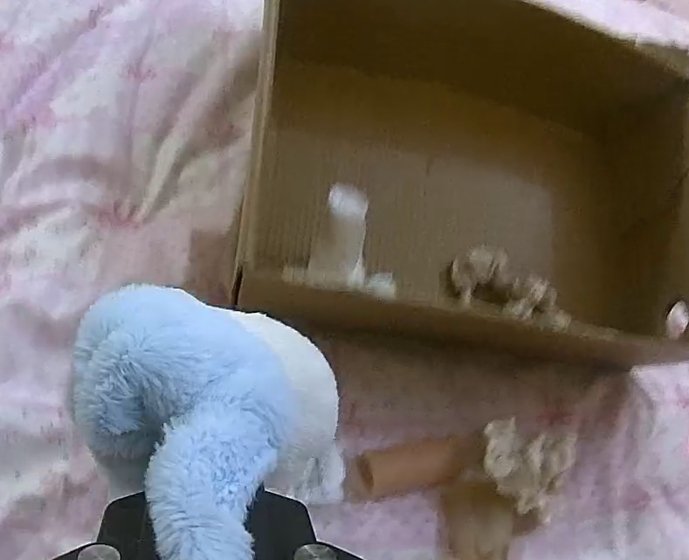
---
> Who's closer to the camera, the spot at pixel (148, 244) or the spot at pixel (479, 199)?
spot at pixel (148, 244)
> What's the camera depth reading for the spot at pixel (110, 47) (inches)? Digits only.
13.9
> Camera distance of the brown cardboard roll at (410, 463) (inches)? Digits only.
9.9
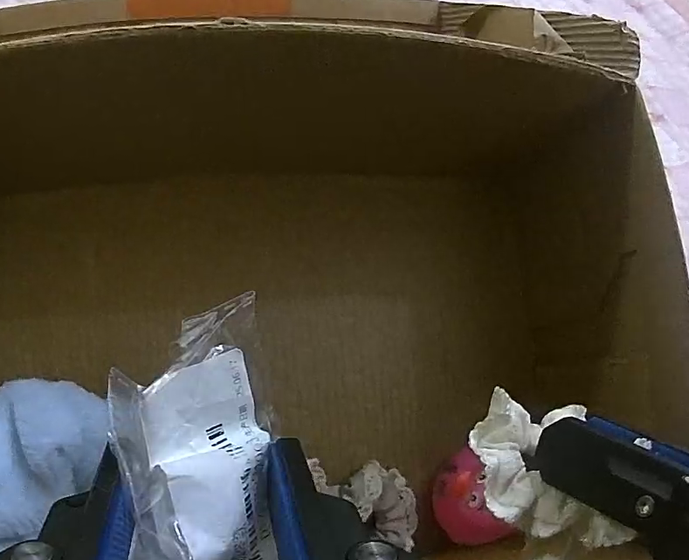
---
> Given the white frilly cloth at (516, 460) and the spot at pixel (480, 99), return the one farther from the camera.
spot at pixel (480, 99)
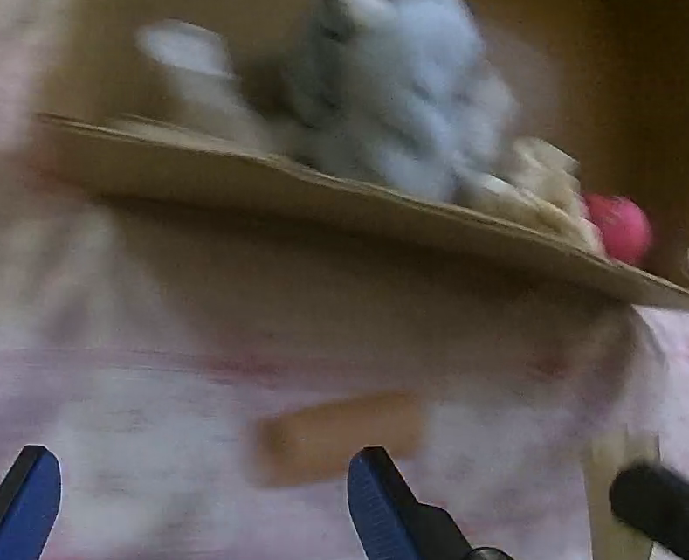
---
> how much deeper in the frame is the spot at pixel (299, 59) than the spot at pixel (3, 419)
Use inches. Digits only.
1.9
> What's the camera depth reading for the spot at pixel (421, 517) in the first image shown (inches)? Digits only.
9.5
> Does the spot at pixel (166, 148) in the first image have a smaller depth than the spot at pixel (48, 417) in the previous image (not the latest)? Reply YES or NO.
NO
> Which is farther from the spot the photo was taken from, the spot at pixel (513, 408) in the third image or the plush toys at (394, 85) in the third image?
spot at pixel (513, 408) in the third image
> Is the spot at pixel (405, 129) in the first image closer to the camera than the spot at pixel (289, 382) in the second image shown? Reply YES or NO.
NO
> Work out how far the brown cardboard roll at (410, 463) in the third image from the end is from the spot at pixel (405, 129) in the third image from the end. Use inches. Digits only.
8.1
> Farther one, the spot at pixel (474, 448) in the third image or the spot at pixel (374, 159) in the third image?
spot at pixel (474, 448) in the third image
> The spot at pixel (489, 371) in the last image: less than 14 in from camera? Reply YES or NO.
YES
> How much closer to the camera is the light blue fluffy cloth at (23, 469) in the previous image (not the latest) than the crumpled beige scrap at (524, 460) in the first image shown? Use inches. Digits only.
4.7
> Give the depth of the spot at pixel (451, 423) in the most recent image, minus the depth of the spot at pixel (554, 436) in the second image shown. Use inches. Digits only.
2.4
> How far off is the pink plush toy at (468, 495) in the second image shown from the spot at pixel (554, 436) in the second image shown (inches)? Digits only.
3.2
